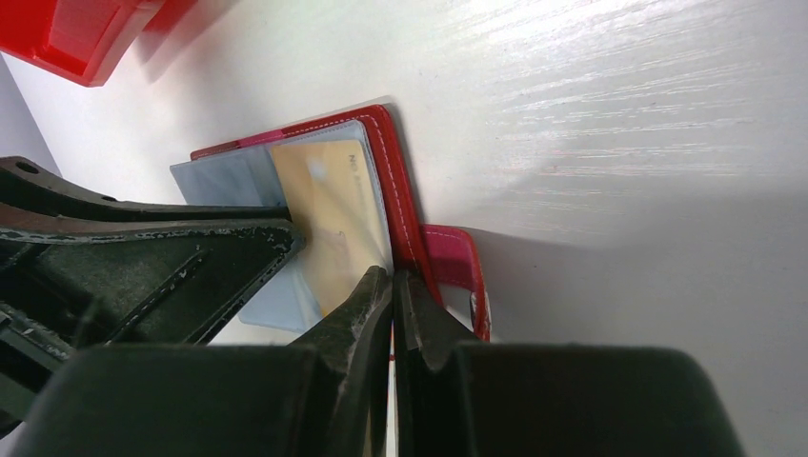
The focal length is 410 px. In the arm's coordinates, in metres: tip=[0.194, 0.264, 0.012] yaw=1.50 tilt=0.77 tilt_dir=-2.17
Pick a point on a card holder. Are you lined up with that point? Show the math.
Card holder: at (433, 248)
Spot straight below the gripper: (393, 277)
Gap right in the image: about 0.013 m
Gap up in the image: about 0.015 m
Image right, in the arm's axes = (cos(yaw), sin(yaw)) = (cos(1.50), sin(1.50)) = (0.071, 0.997)
Image up, in the arm's axes = (-sin(yaw), cos(yaw)) = (-0.997, 0.071)
Move = gap right * image right + gap up * image up = 0.013 * (0.071, 0.997) + 0.015 * (-0.997, 0.071) = (-0.014, 0.014) m
Goal = tip + move = (0.194, 0.264) + (-0.014, 0.014) = (0.180, 0.278) m
Distance to move = sqrt((-0.014)^2 + 0.014^2) = 0.01980 m
Lined up (within 0.02 m)? 0.01980 < 0.02, so yes
